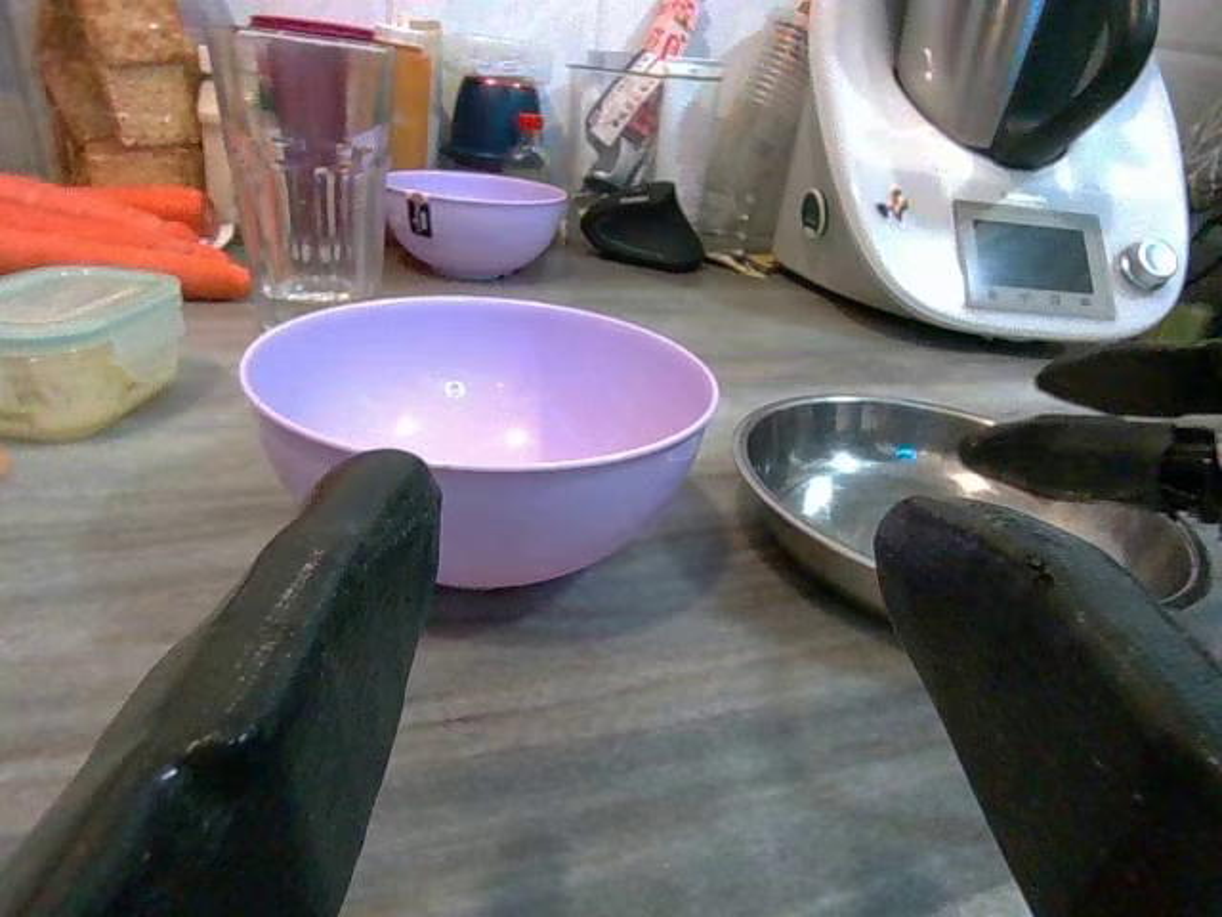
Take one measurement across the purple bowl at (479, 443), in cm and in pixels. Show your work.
Real size ≈ 11.5 cm
Edges: (264, 443), (699, 443)
Size in pixels = 699 − 264 = 435 px
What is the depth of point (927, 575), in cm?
9.2
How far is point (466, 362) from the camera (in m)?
0.293
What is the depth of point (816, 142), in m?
0.582
